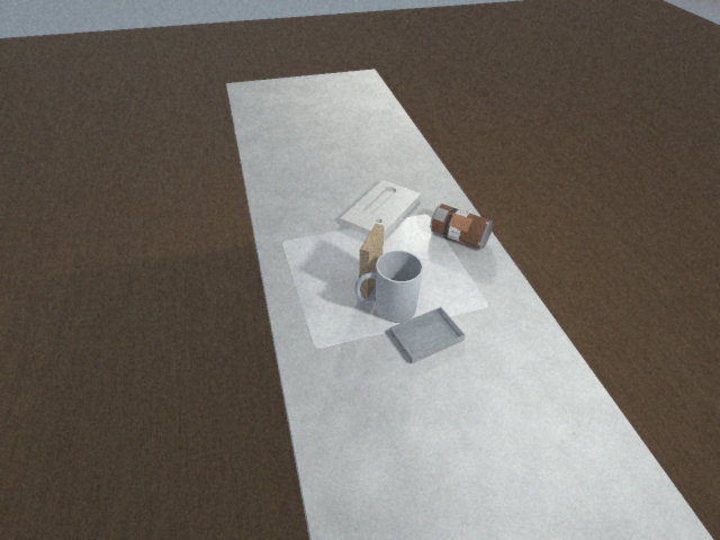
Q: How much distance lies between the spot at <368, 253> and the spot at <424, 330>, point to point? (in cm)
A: 18 centimetres.
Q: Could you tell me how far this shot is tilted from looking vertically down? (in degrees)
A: 46°.
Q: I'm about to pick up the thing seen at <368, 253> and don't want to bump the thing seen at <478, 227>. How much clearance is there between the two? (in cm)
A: 16 centimetres.
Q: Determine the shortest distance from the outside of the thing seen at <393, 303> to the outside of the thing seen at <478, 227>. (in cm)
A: 18 centimetres.
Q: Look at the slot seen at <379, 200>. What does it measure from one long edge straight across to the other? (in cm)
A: 3 centimetres.
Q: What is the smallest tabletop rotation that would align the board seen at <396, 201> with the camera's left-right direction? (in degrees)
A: 57°.
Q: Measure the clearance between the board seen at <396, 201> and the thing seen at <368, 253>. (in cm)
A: 10 centimetres.
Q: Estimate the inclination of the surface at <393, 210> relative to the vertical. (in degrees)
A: 89°.
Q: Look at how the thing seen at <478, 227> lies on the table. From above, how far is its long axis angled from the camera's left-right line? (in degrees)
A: 30°.
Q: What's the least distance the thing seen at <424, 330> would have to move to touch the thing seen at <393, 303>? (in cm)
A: 1 centimetre.
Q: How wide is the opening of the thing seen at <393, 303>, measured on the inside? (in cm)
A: 8 centimetres.
